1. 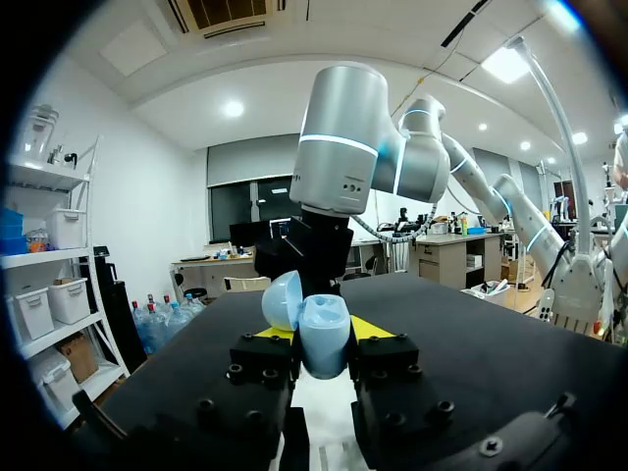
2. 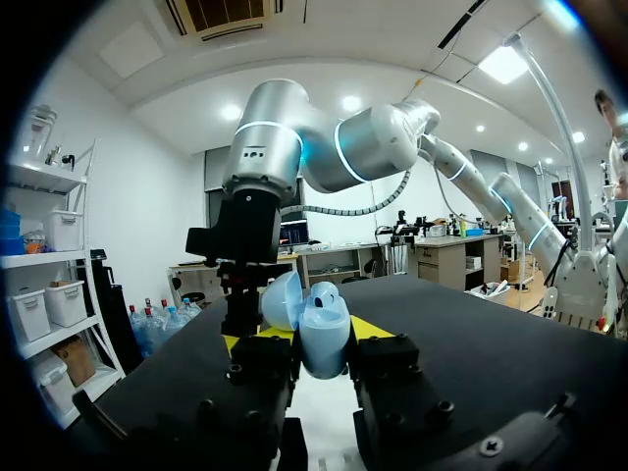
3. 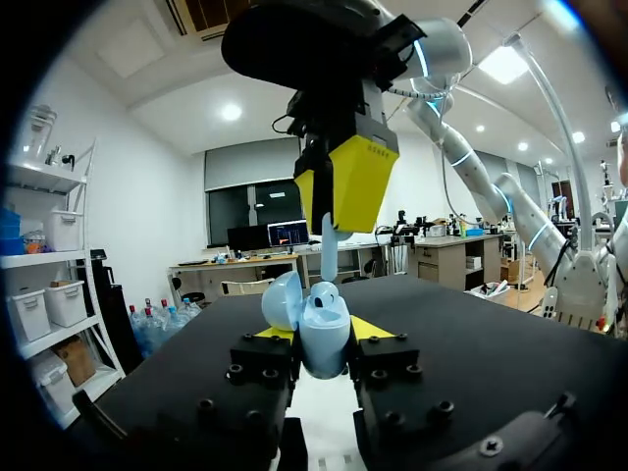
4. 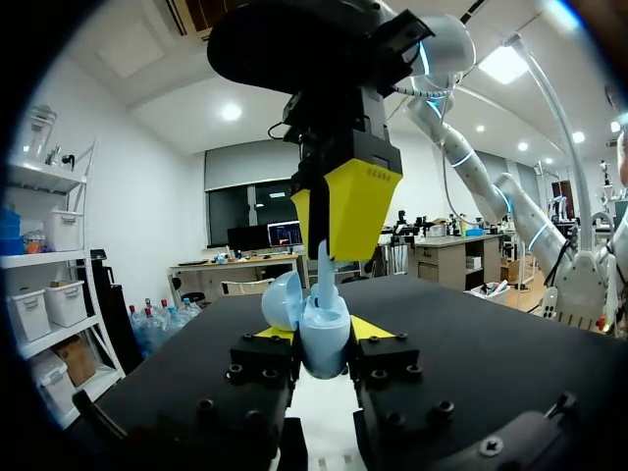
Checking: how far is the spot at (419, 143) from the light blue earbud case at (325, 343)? 12.3 feet
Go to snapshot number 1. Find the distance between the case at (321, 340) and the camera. 0.3 feet
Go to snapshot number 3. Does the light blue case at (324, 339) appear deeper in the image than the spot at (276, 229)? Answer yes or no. No
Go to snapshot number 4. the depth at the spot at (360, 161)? 0.2 feet
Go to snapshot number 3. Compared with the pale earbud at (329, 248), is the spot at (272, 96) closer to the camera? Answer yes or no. No
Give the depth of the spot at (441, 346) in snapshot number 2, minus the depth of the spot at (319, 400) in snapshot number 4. 0.2 feet
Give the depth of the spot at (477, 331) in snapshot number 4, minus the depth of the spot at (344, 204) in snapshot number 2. -9.2 feet
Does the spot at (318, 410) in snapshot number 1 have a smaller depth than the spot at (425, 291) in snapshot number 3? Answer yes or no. Yes
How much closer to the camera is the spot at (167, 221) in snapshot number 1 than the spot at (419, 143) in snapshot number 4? 2.8 feet
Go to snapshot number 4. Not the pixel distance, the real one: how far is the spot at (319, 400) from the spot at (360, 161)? 0.7 feet
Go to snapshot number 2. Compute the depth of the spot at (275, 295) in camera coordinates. 0.3 feet
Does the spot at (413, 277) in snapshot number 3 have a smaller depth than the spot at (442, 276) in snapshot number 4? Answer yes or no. Yes
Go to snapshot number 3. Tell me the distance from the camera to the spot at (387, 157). 0.3 feet
